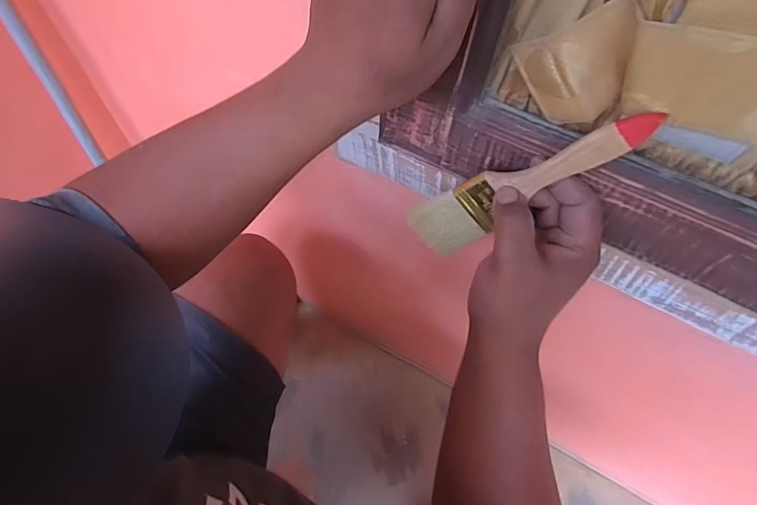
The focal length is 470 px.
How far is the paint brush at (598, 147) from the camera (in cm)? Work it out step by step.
Opposite edges: (418, 237), (666, 116)
Real size across the view ≈ 18.7 cm
Size in the image = √((666 − 418)² + (237 − 116)²) = 276 px
Depth = focal length × real size / size in the image = 470 × 18.7 / 276 = 31.8 cm
